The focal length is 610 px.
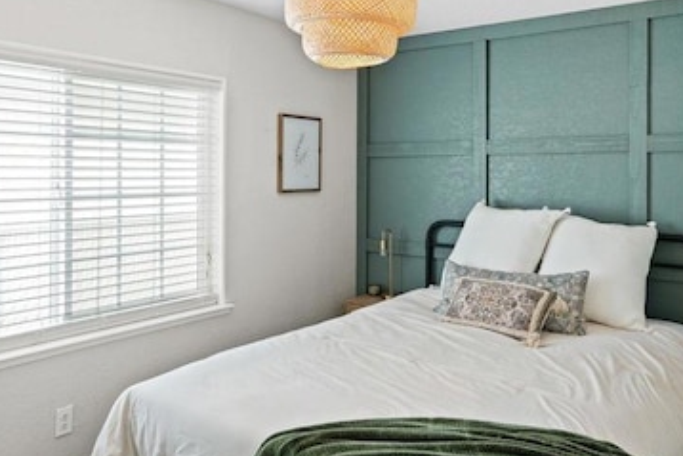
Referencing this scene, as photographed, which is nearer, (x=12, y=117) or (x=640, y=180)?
(x=12, y=117)

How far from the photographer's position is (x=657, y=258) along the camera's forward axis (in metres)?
3.29

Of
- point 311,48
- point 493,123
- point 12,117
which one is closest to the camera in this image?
point 311,48

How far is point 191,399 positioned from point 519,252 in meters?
1.93

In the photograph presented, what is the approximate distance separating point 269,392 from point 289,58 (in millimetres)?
2412

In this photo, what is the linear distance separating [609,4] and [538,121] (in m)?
0.76

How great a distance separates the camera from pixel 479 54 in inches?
152

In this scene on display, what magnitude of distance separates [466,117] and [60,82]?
2393mm

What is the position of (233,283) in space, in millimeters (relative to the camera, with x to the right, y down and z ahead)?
(-621, 315, 3653)

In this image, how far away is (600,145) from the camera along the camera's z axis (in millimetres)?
3452

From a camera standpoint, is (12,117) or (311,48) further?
(12,117)

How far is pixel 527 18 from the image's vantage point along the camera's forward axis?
11.9 feet

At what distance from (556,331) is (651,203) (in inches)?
41.4

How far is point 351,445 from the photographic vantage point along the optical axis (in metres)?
1.73

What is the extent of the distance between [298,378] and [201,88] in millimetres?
1852

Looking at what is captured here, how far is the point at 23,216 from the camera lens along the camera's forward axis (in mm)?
2751

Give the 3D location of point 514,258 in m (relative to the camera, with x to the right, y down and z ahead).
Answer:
(0.94, 0.16, 3.30)

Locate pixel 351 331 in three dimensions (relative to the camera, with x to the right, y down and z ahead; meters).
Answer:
(0.06, 0.47, 2.89)

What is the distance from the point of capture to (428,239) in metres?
4.12

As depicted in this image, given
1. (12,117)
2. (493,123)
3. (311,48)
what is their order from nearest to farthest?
(311,48)
(12,117)
(493,123)

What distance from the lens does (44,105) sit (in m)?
2.79

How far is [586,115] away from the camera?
3.49 meters

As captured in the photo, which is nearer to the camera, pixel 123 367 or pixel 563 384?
pixel 563 384
